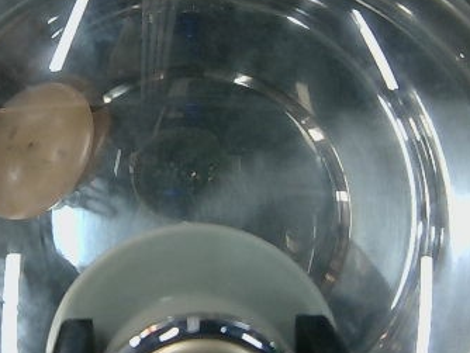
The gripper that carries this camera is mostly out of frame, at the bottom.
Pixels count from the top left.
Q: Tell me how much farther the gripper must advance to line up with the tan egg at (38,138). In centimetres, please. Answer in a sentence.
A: The approach-axis offset between the TCP and the tan egg at (38,138) is 7.7 centimeters.
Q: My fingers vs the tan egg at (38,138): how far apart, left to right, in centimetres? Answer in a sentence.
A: Seen from the wrist camera, the tan egg at (38,138) is offset from the fingertips by 4.9 centimeters to the left.
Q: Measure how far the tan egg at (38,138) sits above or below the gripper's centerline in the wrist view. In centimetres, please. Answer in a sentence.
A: The vertical component of the tan egg at (38,138)'s offset from the gripper axis, in the wrist image, is 4.1 centimeters up.
